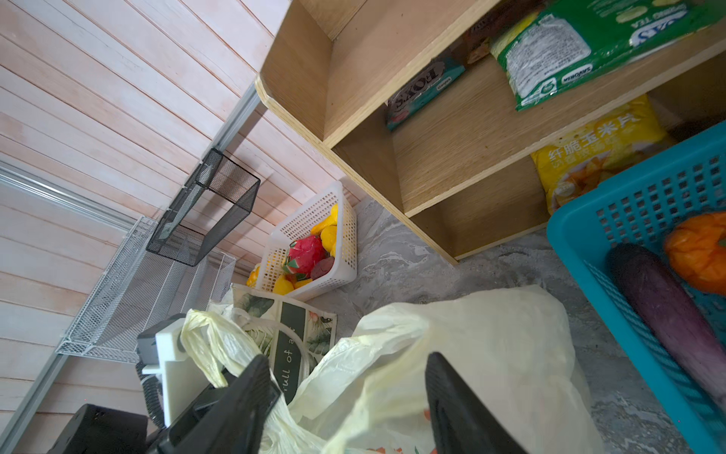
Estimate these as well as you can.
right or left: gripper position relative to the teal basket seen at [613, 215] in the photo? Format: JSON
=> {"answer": "left"}
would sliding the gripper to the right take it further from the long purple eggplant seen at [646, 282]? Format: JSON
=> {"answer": false}
